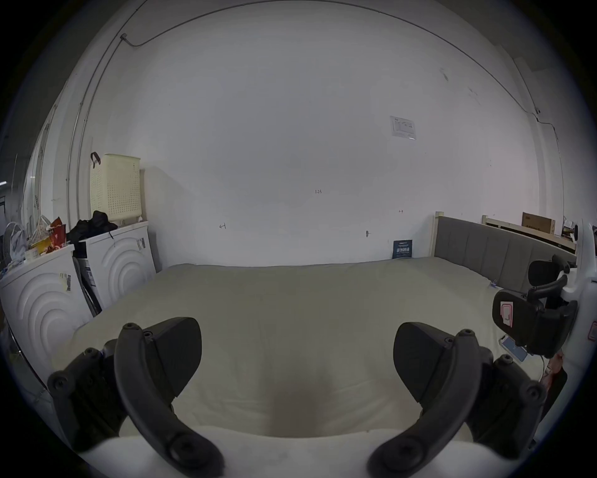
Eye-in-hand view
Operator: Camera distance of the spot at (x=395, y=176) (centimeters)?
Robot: 108.8 cm
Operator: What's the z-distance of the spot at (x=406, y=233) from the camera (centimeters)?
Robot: 117.5 cm
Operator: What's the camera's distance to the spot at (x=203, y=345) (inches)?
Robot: 17.1 in
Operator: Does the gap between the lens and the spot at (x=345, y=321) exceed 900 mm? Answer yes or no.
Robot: no
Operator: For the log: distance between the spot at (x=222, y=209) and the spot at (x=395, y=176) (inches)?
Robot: 47.9 in
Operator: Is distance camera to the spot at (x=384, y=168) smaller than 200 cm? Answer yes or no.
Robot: yes
